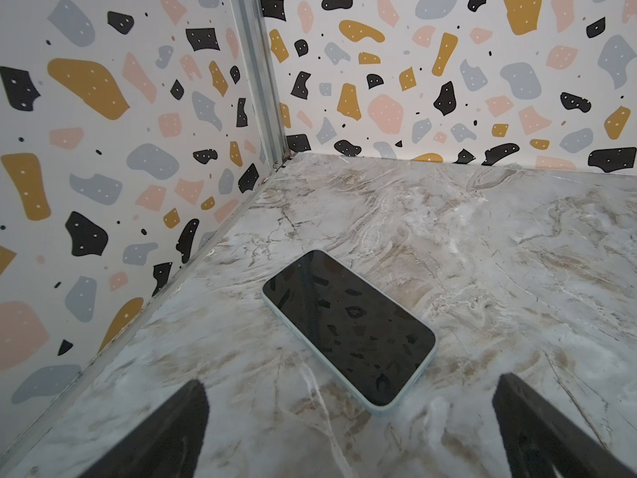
**Question:** In this picture, the phone near 371,341 is left of the gripper or right? Format: JSON
**Answer:** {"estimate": "right"}

**Question:** Given the gripper's current pointing direction, how far ahead of the fingertips is the phone near 371,341 (inches)? Format: JSON
**Answer:** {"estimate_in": 4.0}

